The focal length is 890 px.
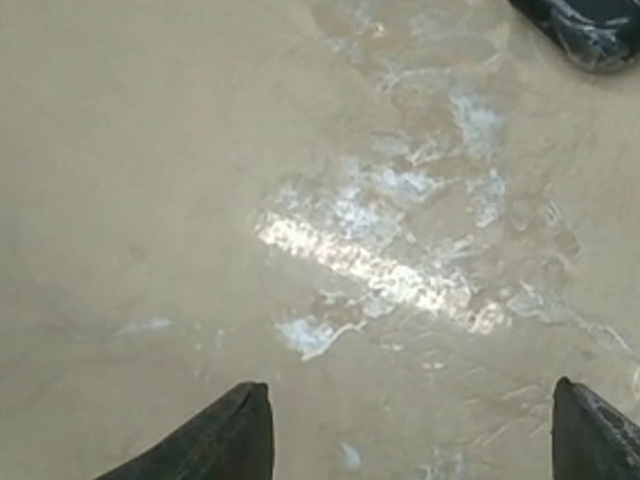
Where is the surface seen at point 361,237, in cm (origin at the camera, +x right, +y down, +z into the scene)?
(1.6, -0.1, 33.1)

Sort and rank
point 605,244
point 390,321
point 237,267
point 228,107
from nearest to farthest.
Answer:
1. point 605,244
2. point 390,321
3. point 237,267
4. point 228,107

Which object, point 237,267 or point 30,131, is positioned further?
point 30,131

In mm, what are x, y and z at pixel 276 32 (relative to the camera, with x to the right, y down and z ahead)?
(-17, -85, 377)

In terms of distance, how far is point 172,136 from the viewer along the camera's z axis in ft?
1.243

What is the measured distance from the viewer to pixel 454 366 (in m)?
0.302

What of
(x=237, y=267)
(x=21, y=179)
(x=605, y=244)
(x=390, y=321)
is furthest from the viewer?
(x=21, y=179)

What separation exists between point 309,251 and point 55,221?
0.389 feet

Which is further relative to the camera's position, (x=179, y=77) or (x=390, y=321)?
(x=179, y=77)

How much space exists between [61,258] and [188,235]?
5.9 cm

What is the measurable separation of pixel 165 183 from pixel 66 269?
5.4 centimetres

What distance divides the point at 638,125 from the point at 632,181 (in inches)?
0.84

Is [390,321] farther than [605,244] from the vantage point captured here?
Yes

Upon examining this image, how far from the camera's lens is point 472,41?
34.1 cm

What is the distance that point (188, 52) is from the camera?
0.390 meters

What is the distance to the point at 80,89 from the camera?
1.333ft

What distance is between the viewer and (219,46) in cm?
38.5

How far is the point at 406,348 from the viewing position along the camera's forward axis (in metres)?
0.310

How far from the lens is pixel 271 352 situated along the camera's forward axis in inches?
12.97

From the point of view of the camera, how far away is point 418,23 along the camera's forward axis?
13.87 inches

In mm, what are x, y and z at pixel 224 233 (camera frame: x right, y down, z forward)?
(-37, -2, 354)

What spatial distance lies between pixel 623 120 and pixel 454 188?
0.065 metres

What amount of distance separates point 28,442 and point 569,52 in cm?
25.3
